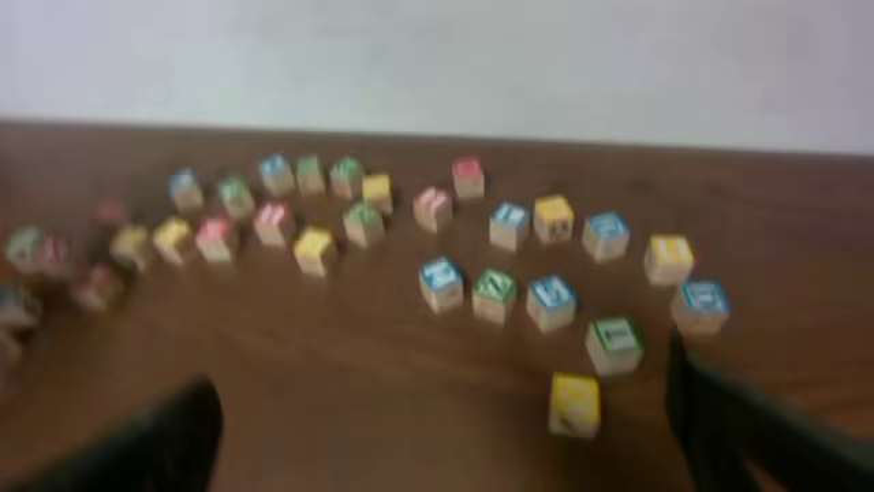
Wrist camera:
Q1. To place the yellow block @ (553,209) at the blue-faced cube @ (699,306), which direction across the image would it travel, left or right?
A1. right

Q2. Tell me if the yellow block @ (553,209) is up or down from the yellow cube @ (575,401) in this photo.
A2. up

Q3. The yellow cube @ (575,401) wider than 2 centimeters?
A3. Yep.

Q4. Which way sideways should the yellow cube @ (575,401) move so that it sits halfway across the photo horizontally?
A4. left

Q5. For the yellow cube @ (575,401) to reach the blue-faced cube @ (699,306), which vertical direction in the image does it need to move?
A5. up

